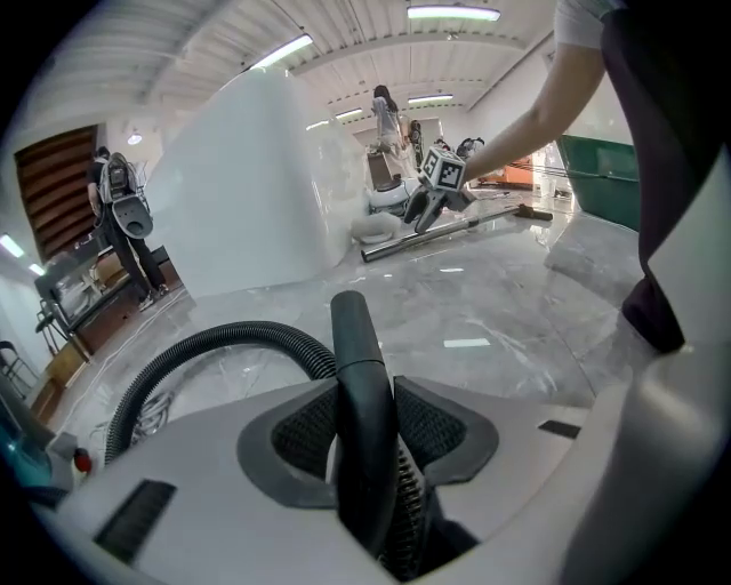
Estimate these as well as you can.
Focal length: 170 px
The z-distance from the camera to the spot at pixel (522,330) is 17.7 centimetres.
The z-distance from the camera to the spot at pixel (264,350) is 25.1 centimetres.
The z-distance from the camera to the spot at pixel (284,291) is 42.2 centimetres.
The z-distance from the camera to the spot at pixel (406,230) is 69.4 centimetres.
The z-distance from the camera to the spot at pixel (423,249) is 47.0 centimetres.
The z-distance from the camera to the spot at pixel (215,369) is 22.8 centimetres.
